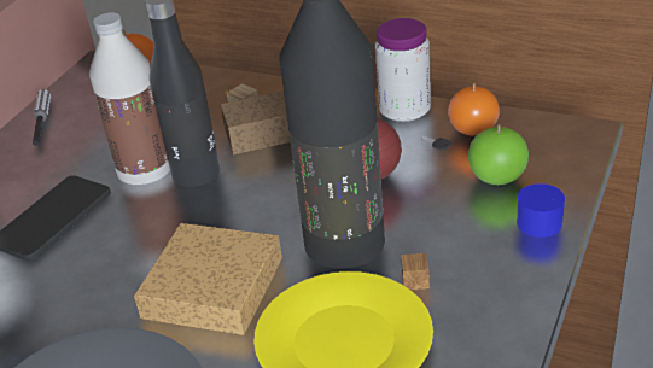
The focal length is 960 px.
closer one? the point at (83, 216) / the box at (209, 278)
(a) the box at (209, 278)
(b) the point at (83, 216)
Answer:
(a) the box at (209, 278)
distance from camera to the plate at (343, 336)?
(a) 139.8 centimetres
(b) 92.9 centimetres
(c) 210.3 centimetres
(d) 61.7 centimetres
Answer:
(b) 92.9 centimetres
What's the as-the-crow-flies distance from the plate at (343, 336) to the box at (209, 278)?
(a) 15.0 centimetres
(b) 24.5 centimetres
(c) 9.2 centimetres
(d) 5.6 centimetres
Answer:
(a) 15.0 centimetres
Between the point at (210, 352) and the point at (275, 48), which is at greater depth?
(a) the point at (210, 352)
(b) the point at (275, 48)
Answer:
(b) the point at (275, 48)
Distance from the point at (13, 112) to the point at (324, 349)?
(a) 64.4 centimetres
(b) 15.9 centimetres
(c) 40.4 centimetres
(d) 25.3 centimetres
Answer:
(a) 64.4 centimetres
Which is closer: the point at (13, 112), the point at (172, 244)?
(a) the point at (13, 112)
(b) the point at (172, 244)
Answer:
(b) the point at (172, 244)
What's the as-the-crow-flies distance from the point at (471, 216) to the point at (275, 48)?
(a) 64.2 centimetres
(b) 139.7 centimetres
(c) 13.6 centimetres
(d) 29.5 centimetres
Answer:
(a) 64.2 centimetres
